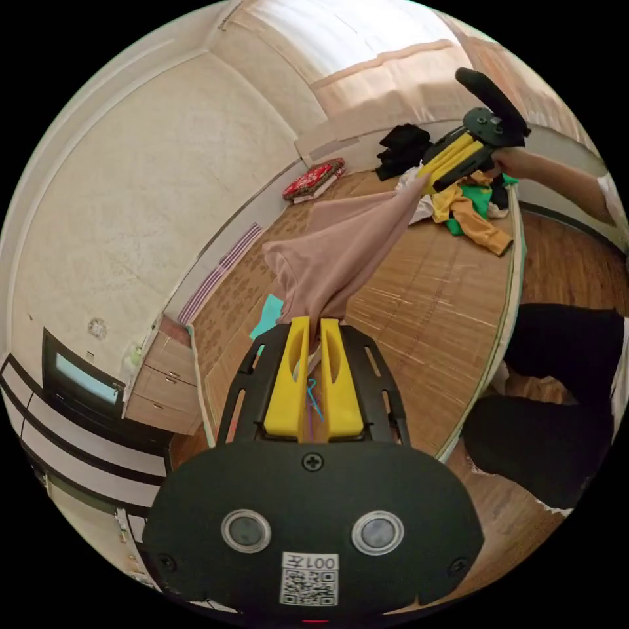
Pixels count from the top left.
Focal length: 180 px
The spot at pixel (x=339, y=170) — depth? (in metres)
Roughly 1.29 m
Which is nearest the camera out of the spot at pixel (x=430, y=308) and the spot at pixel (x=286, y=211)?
The spot at pixel (x=430, y=308)
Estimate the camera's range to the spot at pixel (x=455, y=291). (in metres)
Roughly 0.37 m
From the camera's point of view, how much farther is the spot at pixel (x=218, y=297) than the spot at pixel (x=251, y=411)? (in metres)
Roughly 1.26 m
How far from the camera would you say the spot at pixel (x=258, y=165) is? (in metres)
Roughly 1.28 m
